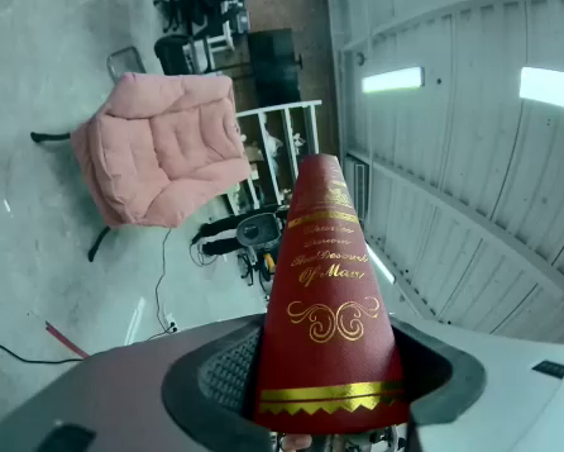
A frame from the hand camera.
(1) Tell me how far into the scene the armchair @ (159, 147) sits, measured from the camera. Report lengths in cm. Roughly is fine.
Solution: Approximately 88 cm.
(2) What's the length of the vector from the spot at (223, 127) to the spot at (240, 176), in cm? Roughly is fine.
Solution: Approximately 30 cm.
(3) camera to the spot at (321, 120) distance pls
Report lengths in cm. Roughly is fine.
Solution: Approximately 323 cm.
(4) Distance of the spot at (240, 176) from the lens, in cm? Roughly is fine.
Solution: Approximately 116 cm.
